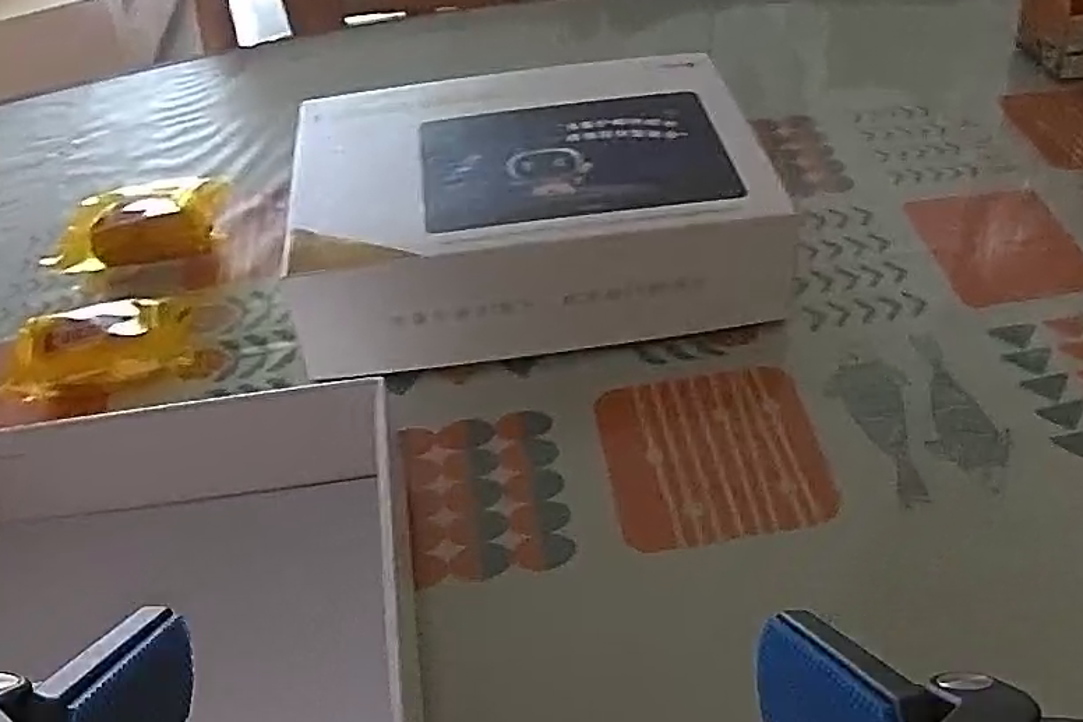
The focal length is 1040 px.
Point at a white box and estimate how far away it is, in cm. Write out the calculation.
Position in the image: (602, 203)
Endpoints: (288, 243), (779, 182)
Span in the image = √((779 − 288)² + (243 − 182)²) = 495 px
True span ≈ 24.8 cm
Depth = focal length × true span ÷ span in the image = 1040 × 24.8 ÷ 495 = 52.1 cm
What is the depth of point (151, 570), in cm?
44.5
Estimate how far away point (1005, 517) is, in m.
0.426
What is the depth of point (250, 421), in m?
0.442
